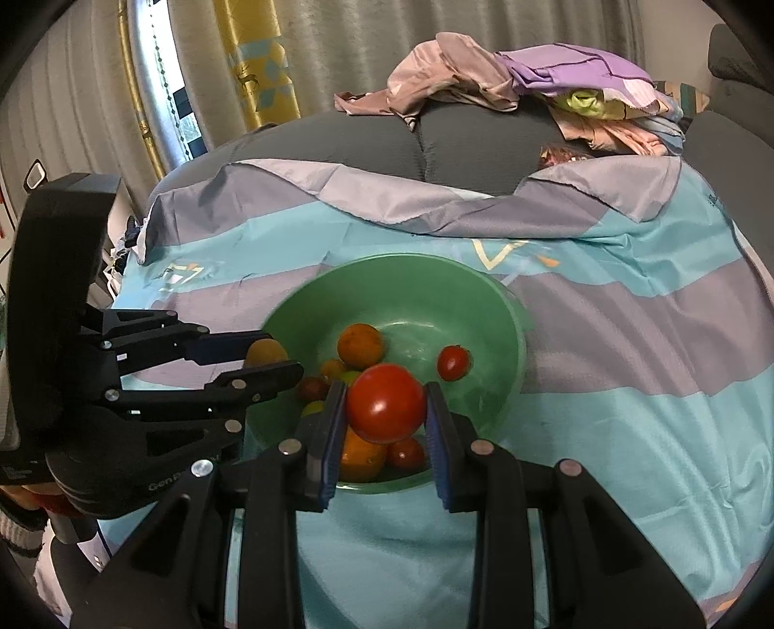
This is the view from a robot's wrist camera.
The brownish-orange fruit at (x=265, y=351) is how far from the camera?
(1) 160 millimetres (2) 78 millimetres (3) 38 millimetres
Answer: (1)
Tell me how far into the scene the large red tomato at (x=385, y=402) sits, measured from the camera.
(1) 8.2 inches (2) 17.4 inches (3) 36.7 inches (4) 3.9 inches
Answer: (4)
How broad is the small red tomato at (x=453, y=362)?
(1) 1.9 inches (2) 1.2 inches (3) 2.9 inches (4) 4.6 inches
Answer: (2)
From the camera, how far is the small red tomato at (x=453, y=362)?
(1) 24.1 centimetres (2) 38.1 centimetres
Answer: (1)
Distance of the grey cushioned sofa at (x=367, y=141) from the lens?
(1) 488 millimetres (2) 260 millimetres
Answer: (1)
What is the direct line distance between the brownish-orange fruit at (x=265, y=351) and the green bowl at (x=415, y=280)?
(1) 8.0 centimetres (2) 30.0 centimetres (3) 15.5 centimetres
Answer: (3)
